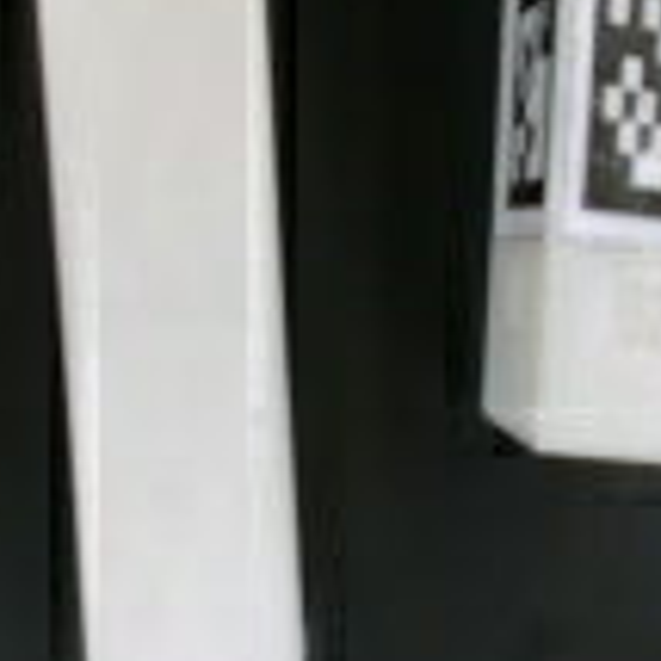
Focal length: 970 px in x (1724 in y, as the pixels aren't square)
distance pixel (324,52) and pixel (515,602)
Report lengths in inches.
=> My estimate is 2.5 in.
Camera distance of pixel (176,447)? Report lengths in inches.
=> Pixel (176,447) sits about 5.5 in away.
Has pixel (324,52) got more than 3 in of space between it and the camera?
=> Yes
Find the distance between pixel (515,602) and the camera. Report lengths in inches.
=> Close to 6.8 in.
How far apart, point to point, are pixel (528,423) and pixel (176,447)? Report lengths in inches.
=> Just about 2.0 in.
Please determine how far apart pixel (522,633) and pixel (114,194) are. Report lengths in inches.
=> Somewhere around 3.3 in.
